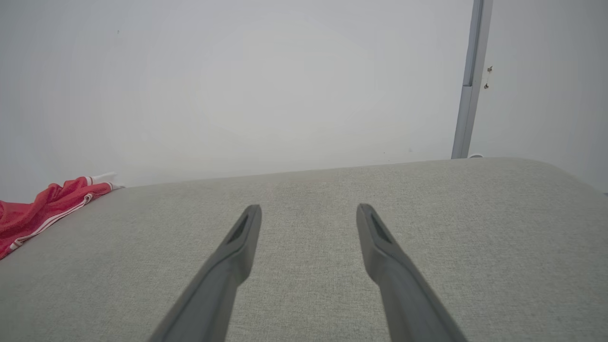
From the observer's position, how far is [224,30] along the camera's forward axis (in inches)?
20.21

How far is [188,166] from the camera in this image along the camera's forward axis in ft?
2.239

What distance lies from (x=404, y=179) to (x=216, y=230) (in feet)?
1.008

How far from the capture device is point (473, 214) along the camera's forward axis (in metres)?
0.293

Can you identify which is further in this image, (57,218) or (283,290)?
(57,218)

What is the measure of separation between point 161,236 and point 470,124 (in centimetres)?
69.3

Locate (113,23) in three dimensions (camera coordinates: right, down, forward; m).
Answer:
(-0.440, -0.343, 0.522)

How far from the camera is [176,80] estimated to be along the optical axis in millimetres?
572

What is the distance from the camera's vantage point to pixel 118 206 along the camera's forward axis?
0.470 meters

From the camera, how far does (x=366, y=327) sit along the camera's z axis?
20.1cm

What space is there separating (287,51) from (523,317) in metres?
0.558

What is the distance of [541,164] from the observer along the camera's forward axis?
0.392 meters

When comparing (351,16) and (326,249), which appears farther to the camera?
(351,16)

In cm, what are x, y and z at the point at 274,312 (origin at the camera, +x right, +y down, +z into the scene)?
(-2.7, 13.6, 22.4)

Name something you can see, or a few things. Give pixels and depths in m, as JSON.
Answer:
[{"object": "garment", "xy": [43, 209], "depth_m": 0.478}]

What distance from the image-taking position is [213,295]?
2.61 inches

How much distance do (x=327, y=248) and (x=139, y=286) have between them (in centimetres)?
23.2

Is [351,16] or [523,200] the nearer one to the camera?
[523,200]
